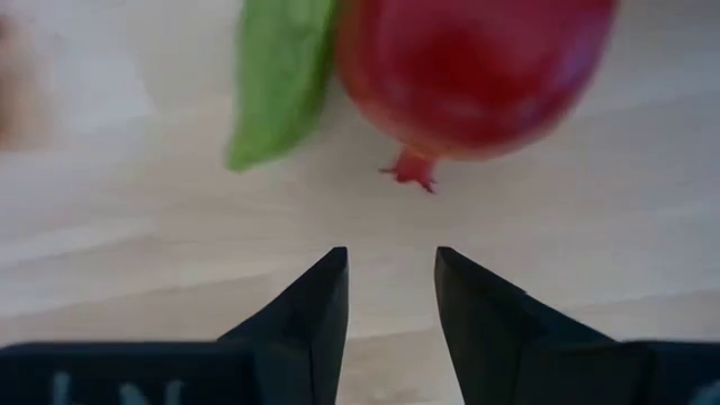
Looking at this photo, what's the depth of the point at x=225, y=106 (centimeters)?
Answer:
Roughly 17.0 cm from the viewpoint.
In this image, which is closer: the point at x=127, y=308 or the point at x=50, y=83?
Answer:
Closer: the point at x=50, y=83
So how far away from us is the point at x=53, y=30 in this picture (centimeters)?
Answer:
About 16.8 cm from the camera.
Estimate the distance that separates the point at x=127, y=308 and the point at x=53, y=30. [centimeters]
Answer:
About 14.9 cm, straight-line.
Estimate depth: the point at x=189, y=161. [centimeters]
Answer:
18.0 cm.
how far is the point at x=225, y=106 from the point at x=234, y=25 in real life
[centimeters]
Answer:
Approximately 3.6 cm.
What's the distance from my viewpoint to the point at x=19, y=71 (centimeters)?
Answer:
17.5 cm from the camera.
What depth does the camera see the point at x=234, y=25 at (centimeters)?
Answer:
About 15.9 cm from the camera.
